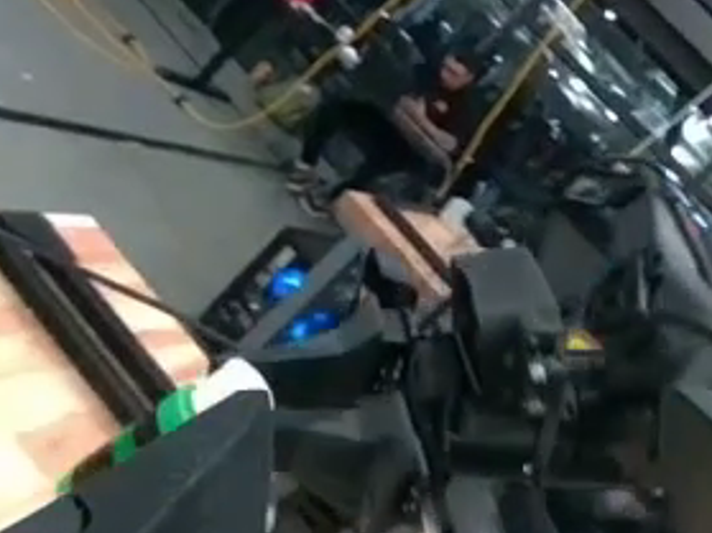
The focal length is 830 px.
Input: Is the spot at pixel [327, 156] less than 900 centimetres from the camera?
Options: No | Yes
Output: Yes
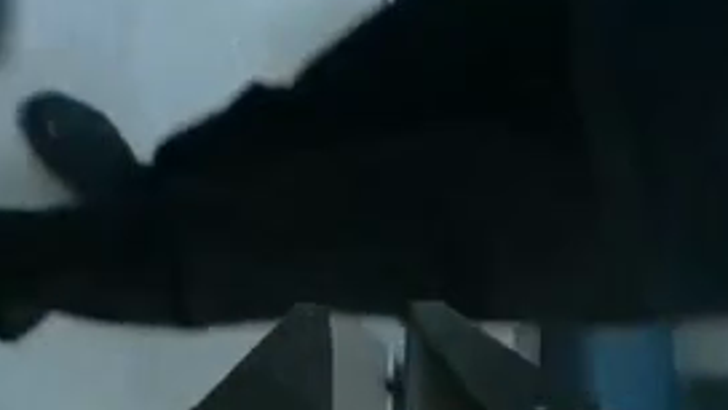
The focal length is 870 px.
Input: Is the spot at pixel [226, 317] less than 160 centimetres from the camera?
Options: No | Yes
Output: Yes
